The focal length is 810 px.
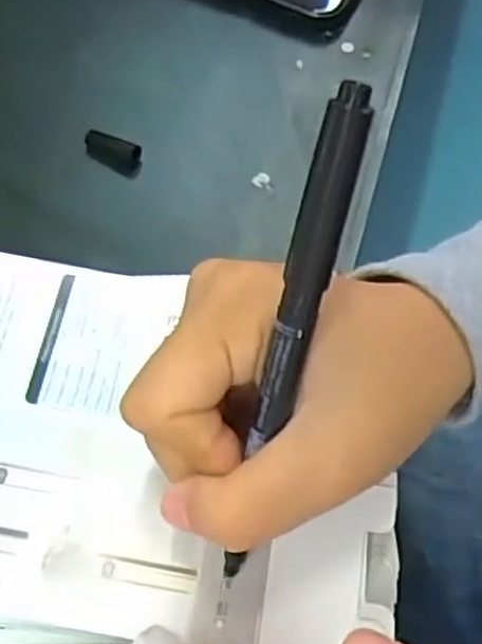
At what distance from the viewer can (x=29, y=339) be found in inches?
10.59

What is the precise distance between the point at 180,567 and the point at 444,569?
0.223 m

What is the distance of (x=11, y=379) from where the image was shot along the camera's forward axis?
26.1cm

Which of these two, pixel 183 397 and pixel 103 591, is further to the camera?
pixel 103 591

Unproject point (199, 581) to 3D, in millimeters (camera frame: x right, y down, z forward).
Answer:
(-12, 75, 236)

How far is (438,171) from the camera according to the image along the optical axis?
78.91 inches

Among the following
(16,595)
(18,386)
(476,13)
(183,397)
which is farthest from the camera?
(476,13)

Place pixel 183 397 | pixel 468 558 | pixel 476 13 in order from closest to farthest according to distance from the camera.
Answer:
pixel 183 397
pixel 468 558
pixel 476 13

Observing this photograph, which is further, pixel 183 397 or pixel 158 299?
pixel 158 299

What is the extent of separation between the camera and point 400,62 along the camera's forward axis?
37.2 cm

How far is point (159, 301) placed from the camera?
0.933ft

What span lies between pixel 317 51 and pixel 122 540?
251mm

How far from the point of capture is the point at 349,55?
0.381 meters

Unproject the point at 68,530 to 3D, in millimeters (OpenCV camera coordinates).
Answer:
(-51, 61, 239)

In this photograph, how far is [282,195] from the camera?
1.133 ft

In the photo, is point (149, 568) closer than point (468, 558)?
Yes

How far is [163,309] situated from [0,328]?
2.15 inches

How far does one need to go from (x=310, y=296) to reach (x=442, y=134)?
1856 millimetres

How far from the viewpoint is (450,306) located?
0.765ft

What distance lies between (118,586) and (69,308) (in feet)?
0.308

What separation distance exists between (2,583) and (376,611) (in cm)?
10.9

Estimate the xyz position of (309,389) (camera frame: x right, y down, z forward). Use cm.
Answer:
(1.7, 1.7, 20.8)

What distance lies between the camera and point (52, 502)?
0.797 feet
